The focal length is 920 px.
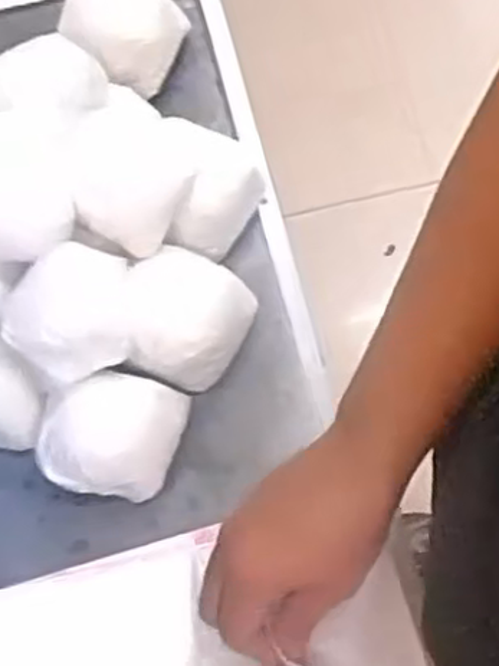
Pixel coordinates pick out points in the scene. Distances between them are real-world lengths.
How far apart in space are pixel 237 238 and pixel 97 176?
10.4 cm

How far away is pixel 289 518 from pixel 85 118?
11.20 inches

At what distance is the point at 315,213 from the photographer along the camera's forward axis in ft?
5.206

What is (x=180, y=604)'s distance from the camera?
1.788 feet

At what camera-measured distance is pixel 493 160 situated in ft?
1.326

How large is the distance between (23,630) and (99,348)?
171 mm

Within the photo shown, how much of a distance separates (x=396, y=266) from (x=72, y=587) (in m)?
1.101

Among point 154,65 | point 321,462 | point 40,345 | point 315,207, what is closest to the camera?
point 321,462

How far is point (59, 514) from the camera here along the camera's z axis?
57.7 cm

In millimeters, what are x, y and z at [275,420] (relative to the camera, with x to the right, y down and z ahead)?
(17, 57, 587)

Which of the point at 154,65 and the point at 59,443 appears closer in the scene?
the point at 59,443

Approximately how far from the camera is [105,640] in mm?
543

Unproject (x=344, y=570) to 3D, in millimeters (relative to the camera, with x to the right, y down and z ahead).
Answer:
(49, 122, 462)

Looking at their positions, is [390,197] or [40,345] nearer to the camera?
[40,345]

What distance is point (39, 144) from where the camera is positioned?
22.39 inches

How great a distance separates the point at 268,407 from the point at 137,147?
18.0cm

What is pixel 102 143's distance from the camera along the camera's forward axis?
0.587 meters

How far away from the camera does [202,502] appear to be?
559 mm

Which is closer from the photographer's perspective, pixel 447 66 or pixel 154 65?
pixel 154 65

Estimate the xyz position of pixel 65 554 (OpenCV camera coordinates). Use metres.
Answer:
(-0.111, 0.136, 0.567)

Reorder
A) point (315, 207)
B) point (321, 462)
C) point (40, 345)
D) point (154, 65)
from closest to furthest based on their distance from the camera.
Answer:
1. point (321, 462)
2. point (40, 345)
3. point (154, 65)
4. point (315, 207)

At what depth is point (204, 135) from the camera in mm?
632

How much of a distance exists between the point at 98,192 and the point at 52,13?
244 millimetres
